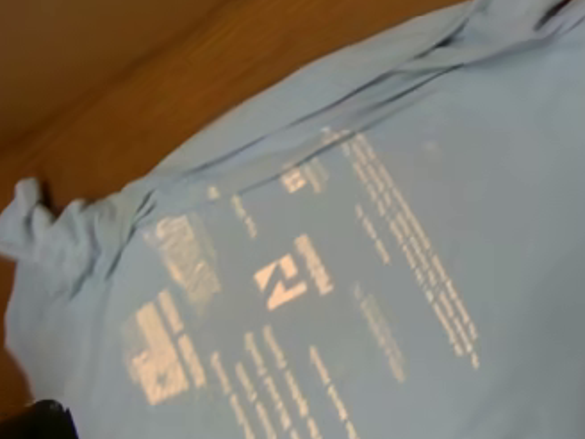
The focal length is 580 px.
fingertips—the whole blue shirt @ <457, 275> distance? -> 38.6 cm
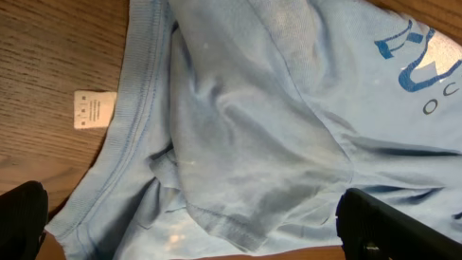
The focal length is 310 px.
fingertips—the small white label @ <88, 111> distance? -> 11.3 cm
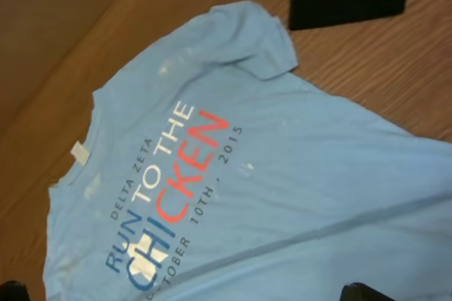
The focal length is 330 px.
fingertips—the whole shirt @ <247, 189> distance? -> 39.7 cm
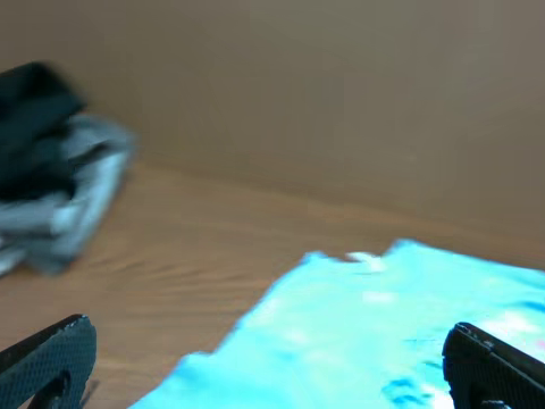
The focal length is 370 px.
fingertips—the shirt @ <420, 330> distance? -> 37.0 cm
